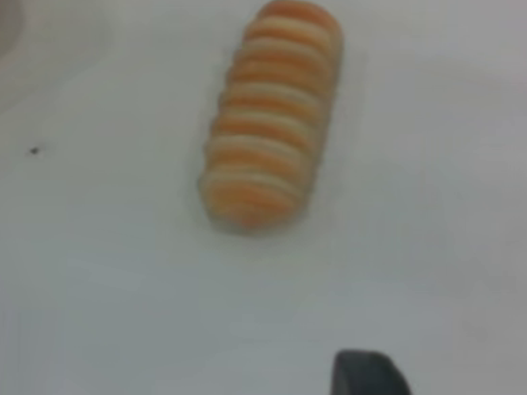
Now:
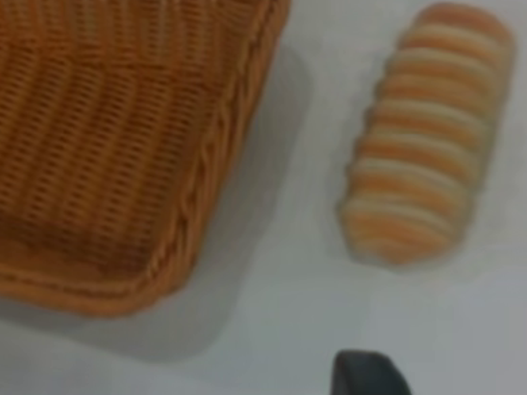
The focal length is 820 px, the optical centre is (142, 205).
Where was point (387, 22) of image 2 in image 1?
[234, 20]
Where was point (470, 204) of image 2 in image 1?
[312, 173]
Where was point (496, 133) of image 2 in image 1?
[331, 112]
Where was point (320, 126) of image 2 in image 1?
[180, 112]
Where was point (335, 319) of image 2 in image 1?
[200, 283]
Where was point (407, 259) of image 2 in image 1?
[260, 223]
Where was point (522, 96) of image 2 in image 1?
[351, 82]
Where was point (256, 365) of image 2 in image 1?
[129, 330]
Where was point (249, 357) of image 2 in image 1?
[123, 323]
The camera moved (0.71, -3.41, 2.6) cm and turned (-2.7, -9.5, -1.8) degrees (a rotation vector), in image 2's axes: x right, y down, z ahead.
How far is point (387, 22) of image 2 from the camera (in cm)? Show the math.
Match in image 1: (234, 20)
Lens distortion: small
Without the rotation = (234, 20) rotated by (2.7, 9.5, 1.8) degrees = (384, -23)
Parallax in y = -23 - 22 = -45 px
Pixels from centre = -23 - 205 = -228 px
Depth = (focal length * move down - pixels from centre * move ahead) / parallax = (820 * (-3.41) - (-228) * 2.6) / (-45) = (-2796.2 - (-592.8)) / (-45) = -2203.4 / (-45) = 49.0 cm
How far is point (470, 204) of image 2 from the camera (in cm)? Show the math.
Match in image 1: (312, 173)
Lens distortion: small
Without the rotation = (312, 173) rotated by (2.7, 9.5, 1.8) degrees = (463, 139)
Parallax in y = 139 - 204 = -65 px
Pixels from centre = 139 - 205 = -66 px
Depth = (focal length * move down - pixels from centre * move ahead) / parallax = (820 * (-3.41) - (-66) * 2.6) / (-65) = (-2796.2 - (-171.6)) / (-65) = -2624.6 / (-65) = 40.4 cm
